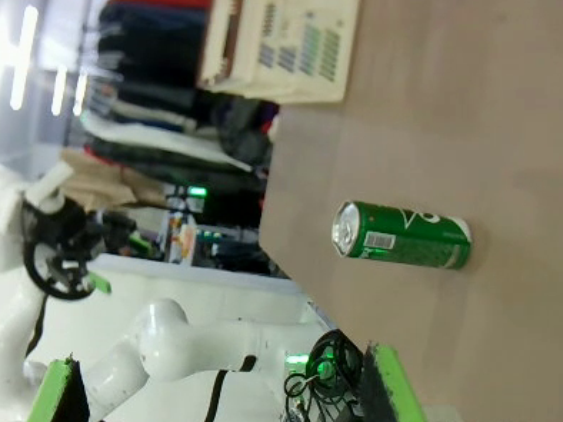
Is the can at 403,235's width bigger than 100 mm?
no
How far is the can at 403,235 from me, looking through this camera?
44 cm
